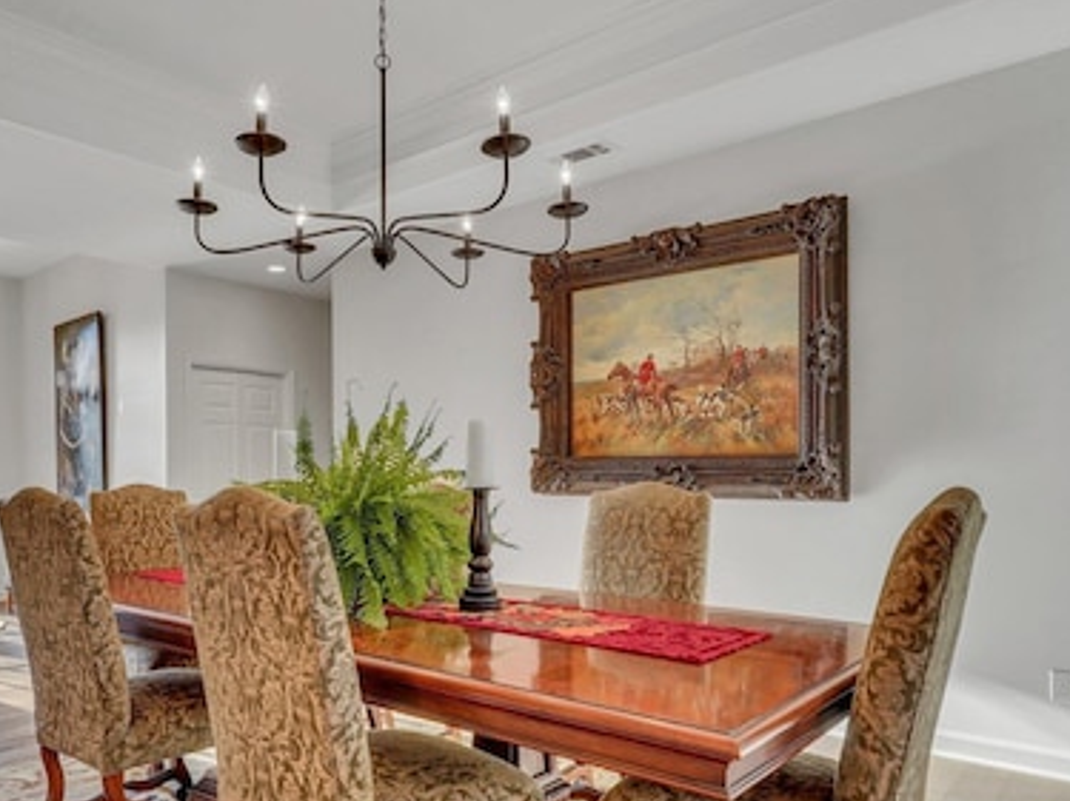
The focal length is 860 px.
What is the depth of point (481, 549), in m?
2.270
